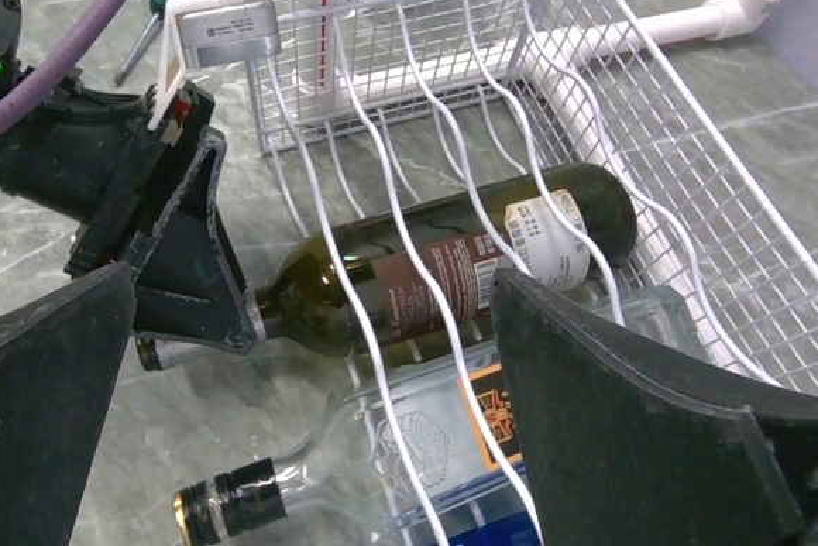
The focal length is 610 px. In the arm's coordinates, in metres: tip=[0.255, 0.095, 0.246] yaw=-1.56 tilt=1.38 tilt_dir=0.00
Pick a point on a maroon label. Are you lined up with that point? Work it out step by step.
Maroon label: pixel (460, 257)
Spot straight below the gripper: (308, 435)
Error right in the picture ≈ 0.080 m
Error up in the picture ≈ 0.080 m
Picture right, in the arm's axes = (cos(yaw), sin(yaw)) = (cos(-1.56), sin(-1.56)) = (0.011, -1.000)
Picture up, in the arm's axes = (-sin(yaw), cos(yaw)) = (1.000, 0.011)
Move = error right × picture right + error up × picture up = 0.080 × (0.011, -1.000) + 0.080 × (1.000, 0.011) = (0.081, -0.079) m
Goal = tip + move = (0.255, 0.095) + (0.081, -0.079) = (0.336, 0.016) m
Length of the move = √(0.081² + (-0.079)²) = 0.113 m
Lined up (within 0.02 m)? 0.113 ≥ 0.02, so no
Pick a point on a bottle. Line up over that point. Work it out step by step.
Bottle: pixel (340, 474)
Spot straight below the gripper: (308, 435)
Error right in the picture ≈ 0.018 m
Error up in the picture ≈ -0.022 m
Picture right, in the arm's axes = (cos(yaw), sin(yaw)) = (cos(-1.56), sin(-1.56)) = (0.011, -1.000)
Picture up, in the arm's axes = (-sin(yaw), cos(yaw)) = (1.000, 0.011)
Move = error right × picture right + error up × picture up = 0.018 × (0.011, -1.000) + (-0.022) × (1.000, 0.011) = (-0.022, -0.018) m
Goal = tip + move = (0.255, 0.095) + (-0.022, -0.018) = (0.233, 0.077) m
Length of the move = √((-0.022)² + (-0.018)²) = 0.028 m
Lined up before moving (within 0.02 m)? 0.028 ≥ 0.02, so no
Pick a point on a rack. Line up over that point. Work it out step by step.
Rack: pixel (389, 98)
Spot straight below the gripper: (308, 435)
Error right in the picture ≈ 0.054 m
Error up in the picture ≈ 0.230 m
Picture right, in the arm's axes = (cos(yaw), sin(yaw)) = (cos(-1.56), sin(-1.56)) = (0.011, -1.000)
Picture up, in the arm's axes = (-sin(yaw), cos(yaw)) = (1.000, 0.011)
Move = error right × picture right + error up × picture up = 0.054 × (0.011, -1.000) + 0.230 × (1.000, 0.011) = (0.231, -0.051) m
Goal = tip + move = (0.255, 0.095) + (0.231, -0.051) = (0.486, 0.044) m
Length of the move = √(0.231² + (-0.051)²) = 0.237 m
Lined up before moving (within 0.02 m)? 0.237 ≥ 0.02, so no
